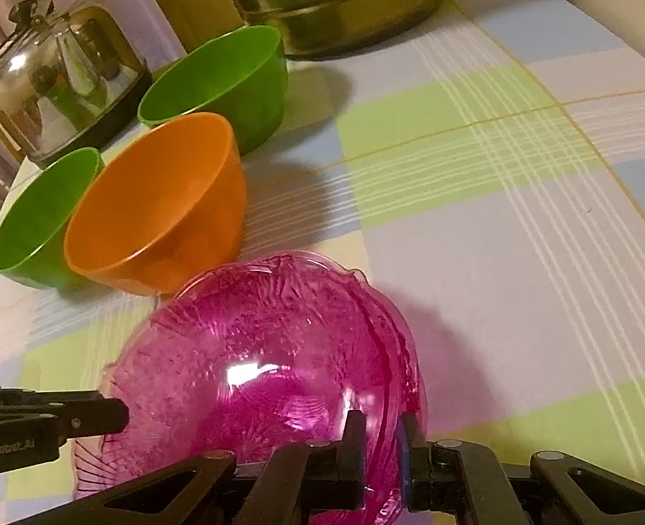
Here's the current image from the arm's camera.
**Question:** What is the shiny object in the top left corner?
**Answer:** A metal kettle or lidded pot

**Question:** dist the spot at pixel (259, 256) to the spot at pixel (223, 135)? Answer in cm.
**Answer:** My estimate is 9.1 cm.

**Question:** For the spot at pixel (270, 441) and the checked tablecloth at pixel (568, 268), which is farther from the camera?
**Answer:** It's the checked tablecloth at pixel (568, 268).

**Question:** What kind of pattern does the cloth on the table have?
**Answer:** Pastel checks with thin white stripes

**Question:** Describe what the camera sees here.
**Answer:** A black gripper is reaching over a pink see-through dish on a table covered with a checked cloth. Beyond the dish are an orange bowl and two green bowls. Shiny metal kitchenware stands at the back, including what looks like a kettle at the top left.

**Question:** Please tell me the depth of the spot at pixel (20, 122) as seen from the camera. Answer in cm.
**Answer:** 53.1 cm from the camera.

